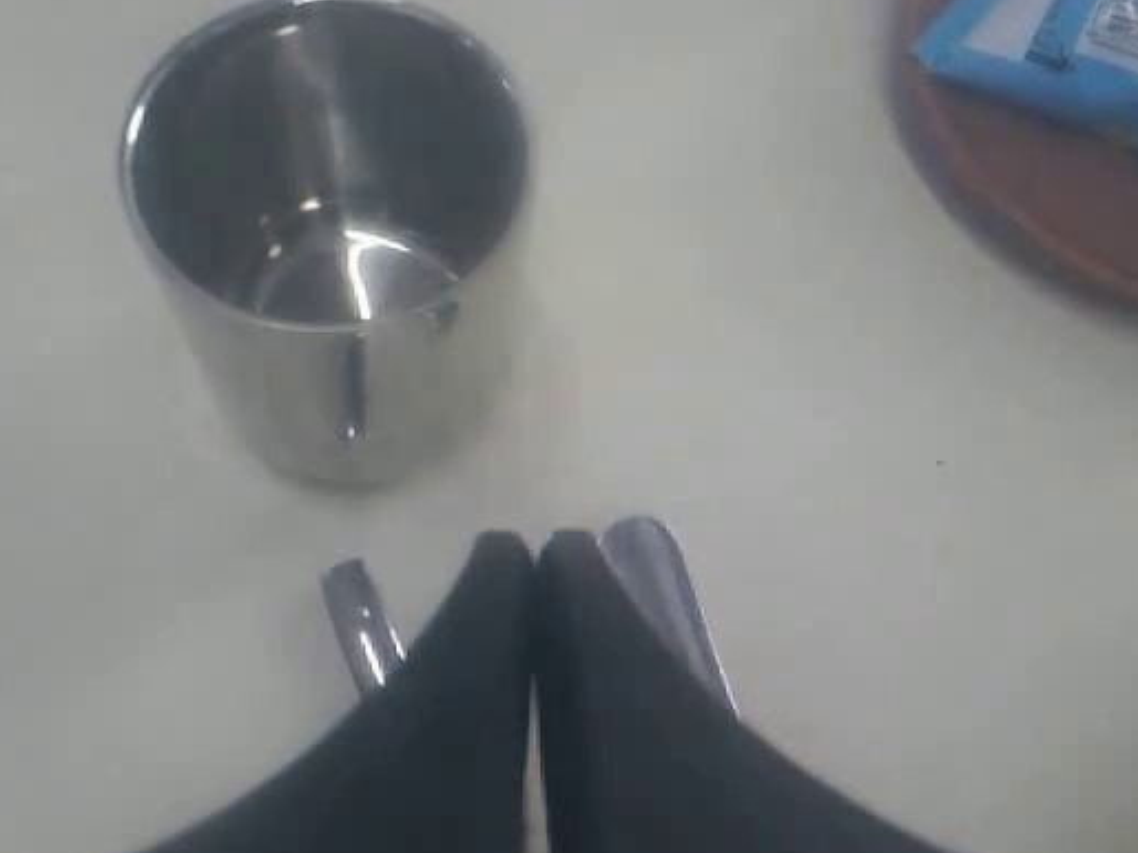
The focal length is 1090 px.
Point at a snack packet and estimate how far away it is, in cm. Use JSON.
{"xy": [1114, 25], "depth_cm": 26.3}
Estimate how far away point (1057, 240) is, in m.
0.26
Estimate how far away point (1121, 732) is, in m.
0.22
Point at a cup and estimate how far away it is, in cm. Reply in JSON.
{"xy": [322, 158], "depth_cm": 21.7}
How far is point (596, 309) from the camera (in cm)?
25.9
